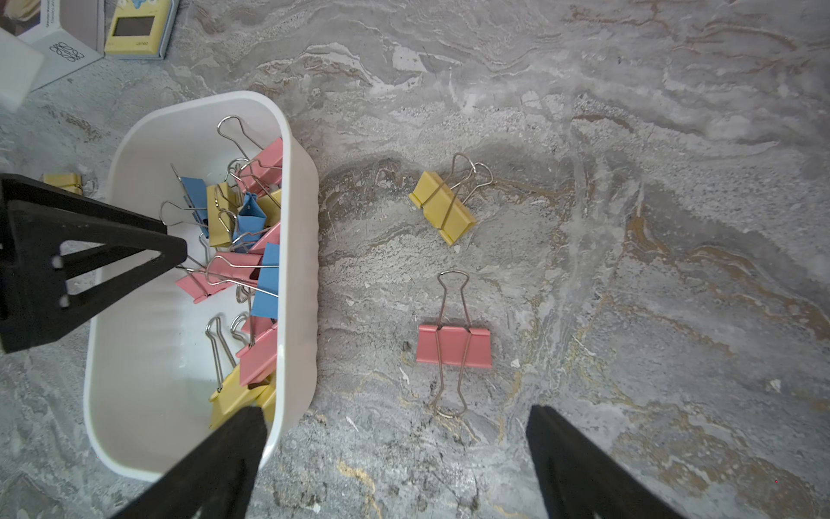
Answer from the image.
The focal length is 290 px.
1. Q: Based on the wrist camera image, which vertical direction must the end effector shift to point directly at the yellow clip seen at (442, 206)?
Up
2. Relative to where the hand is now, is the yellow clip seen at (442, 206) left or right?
Right
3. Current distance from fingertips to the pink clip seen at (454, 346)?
11.7 centimeters
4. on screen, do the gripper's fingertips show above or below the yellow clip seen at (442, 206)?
Below
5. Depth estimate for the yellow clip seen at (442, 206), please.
21.6 centimeters
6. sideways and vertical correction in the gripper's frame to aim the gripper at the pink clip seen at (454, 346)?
Right 3.8 centimeters, down 5.7 centimeters
